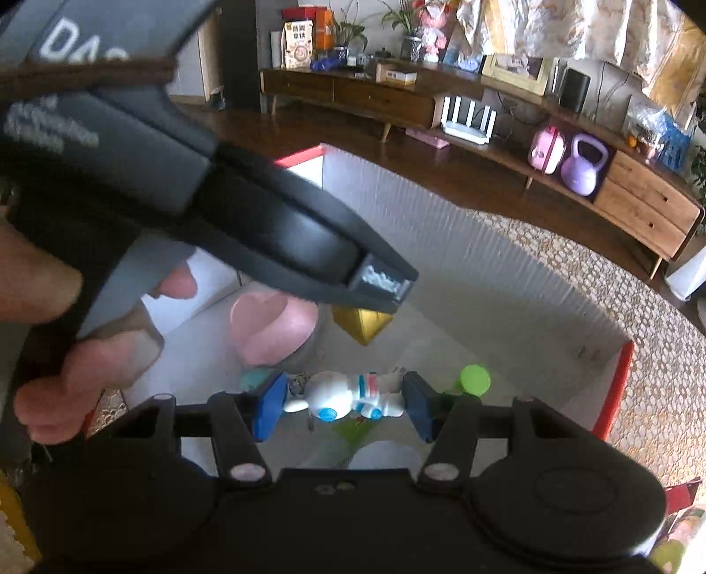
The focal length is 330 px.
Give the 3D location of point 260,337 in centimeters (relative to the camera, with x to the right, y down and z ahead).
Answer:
(-5.8, 2.4, 21.3)

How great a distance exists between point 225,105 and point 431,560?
8.695 feet

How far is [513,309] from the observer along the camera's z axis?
198mm

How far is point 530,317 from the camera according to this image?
0.190 metres

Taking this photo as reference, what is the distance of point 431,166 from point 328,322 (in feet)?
4.704

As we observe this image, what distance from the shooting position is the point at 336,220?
6.5 centimetres

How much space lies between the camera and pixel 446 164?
148.6 cm

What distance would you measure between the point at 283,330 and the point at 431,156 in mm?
1585

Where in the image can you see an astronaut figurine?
(353, 395)

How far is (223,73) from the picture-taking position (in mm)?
1814

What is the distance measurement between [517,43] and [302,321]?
1648 millimetres

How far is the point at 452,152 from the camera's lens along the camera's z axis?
1573 mm

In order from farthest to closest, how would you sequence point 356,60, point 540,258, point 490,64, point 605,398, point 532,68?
point 356,60, point 490,64, point 532,68, point 540,258, point 605,398

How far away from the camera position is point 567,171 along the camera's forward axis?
1097mm

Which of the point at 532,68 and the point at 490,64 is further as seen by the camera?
the point at 490,64

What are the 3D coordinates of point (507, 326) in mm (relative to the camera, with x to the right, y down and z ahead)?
(110, 18, 208)

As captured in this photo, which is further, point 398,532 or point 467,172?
point 467,172

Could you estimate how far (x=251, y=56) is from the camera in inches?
62.61
